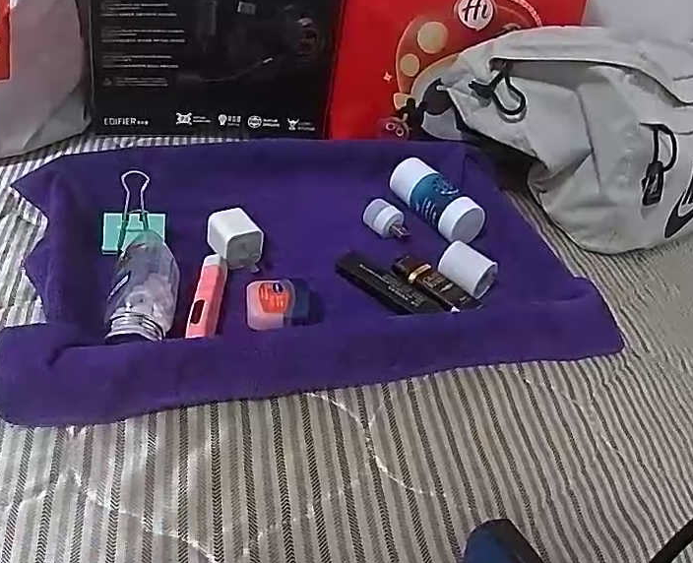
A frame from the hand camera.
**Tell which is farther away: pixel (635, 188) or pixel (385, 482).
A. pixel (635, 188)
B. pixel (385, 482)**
A.

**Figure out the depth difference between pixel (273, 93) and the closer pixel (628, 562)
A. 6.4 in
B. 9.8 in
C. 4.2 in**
B.

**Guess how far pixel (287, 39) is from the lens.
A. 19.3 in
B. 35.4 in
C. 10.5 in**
A.

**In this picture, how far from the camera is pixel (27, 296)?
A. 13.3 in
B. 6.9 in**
A.

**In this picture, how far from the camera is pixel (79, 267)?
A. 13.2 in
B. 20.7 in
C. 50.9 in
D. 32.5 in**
A.

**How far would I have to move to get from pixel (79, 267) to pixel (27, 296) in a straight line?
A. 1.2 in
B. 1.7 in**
B.

